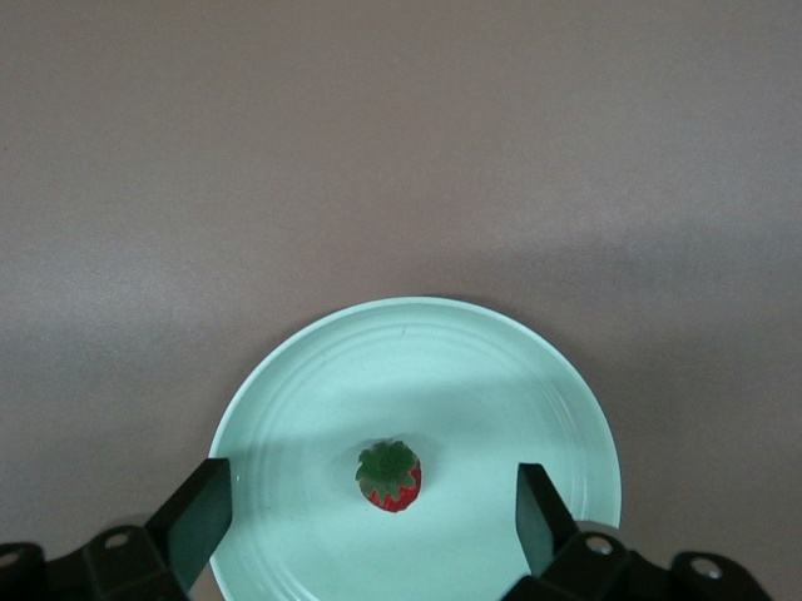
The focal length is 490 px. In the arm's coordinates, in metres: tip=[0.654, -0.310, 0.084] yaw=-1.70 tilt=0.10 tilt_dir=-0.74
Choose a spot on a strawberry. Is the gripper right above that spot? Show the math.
Strawberry: at (389, 475)
Where the gripper would land: (376, 426)
Gap right in the picture ≈ 0.005 m
Gap up in the picture ≈ -0.017 m
Picture right, in the arm's axes = (cos(yaw), sin(yaw)) = (cos(-1.70), sin(-1.70)) = (-0.129, -0.992)
Picture up, in the arm's axes = (-sin(yaw), cos(yaw)) = (0.992, -0.129)
Move = gap right * picture right + gap up * picture up = 0.005 * (-0.129, -0.992) + (-0.017) * (0.992, -0.129) = (-0.018, -0.003) m
Goal = tip + move = (0.654, -0.310) + (-0.018, -0.003) = (0.636, -0.313) m
Distance to move = sqrt((-0.018)^2 + (-0.003)^2) = 0.018 m
Lined up (within 0.02 m)? 0.018 < 0.02, so yes
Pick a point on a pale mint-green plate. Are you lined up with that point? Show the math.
Pale mint-green plate: at (439, 374)
Where the gripper would land: (376, 426)
Gap right in the picture ≈ 0.032 m
Gap up in the picture ≈ 0.025 m
Picture right, in the arm's axes = (cos(yaw), sin(yaw)) = (cos(-1.70), sin(-1.70)) = (-0.129, -0.992)
Picture up, in the arm's axes = (-sin(yaw), cos(yaw)) = (0.992, -0.129)
Move = gap right * picture right + gap up * picture up = 0.032 * (-0.129, -0.992) + 0.025 * (0.992, -0.129) = (0.021, -0.035) m
Goal = tip + move = (0.654, -0.310) + (0.021, -0.035) = (0.675, -0.345) m
Distance to move = sqrt(0.021^2 + (-0.035)^2) = 0.041 m
Lined up (within 0.02 m)? 0.041 >= 0.02, so no
